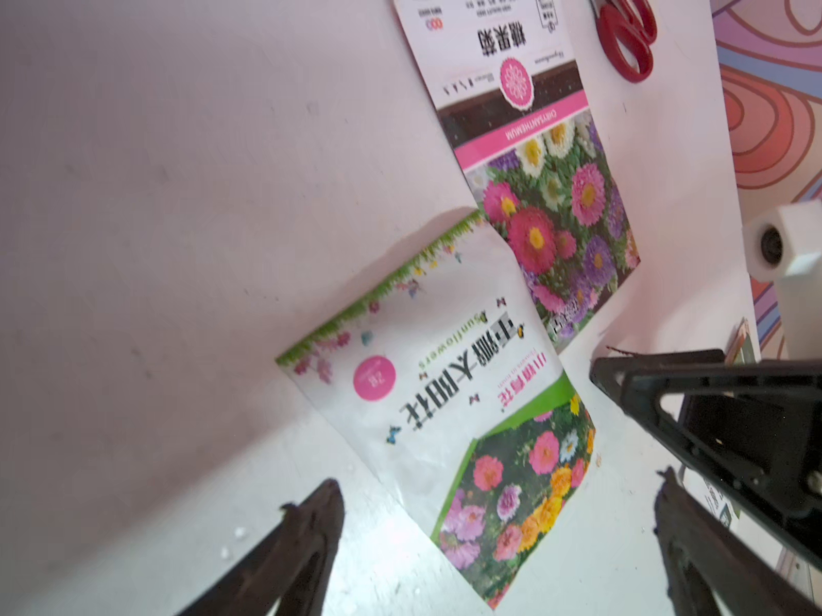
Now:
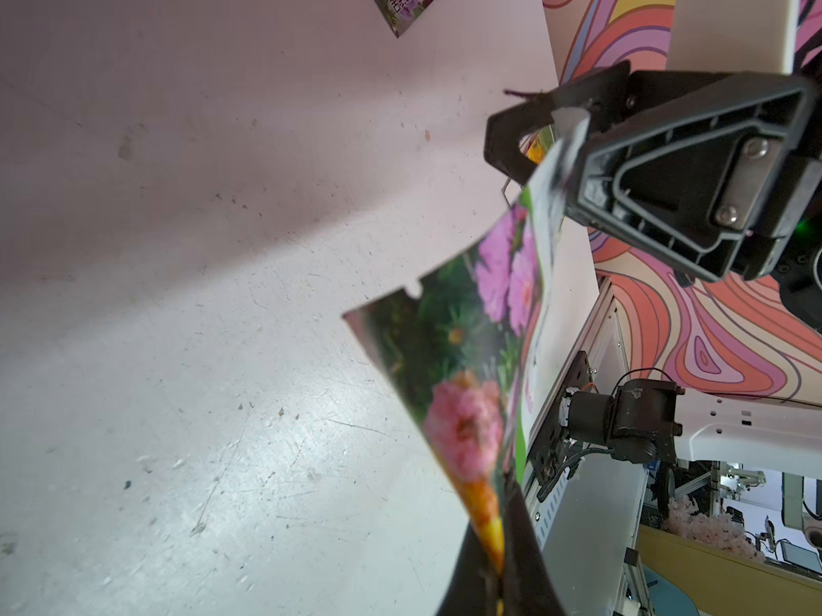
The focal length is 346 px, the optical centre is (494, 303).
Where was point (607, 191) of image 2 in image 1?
moved
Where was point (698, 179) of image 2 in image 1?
moved
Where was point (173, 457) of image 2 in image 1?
out of view
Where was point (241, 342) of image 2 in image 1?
out of view
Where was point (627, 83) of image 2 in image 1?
moved
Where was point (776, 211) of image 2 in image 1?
moved
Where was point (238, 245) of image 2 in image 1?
out of view
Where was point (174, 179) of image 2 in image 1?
out of view
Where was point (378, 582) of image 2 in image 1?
out of view
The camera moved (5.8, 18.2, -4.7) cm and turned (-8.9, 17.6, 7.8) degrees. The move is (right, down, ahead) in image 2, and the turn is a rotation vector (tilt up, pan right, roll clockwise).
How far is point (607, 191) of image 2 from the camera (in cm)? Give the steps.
Same point in image 1: it moved, so can't triangulate
Depth by eye ~ 11.8 cm
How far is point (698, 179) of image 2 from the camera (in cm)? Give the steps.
Same point in image 1: it moved, so can't triangulate
Depth by eye ~ 13.7 cm
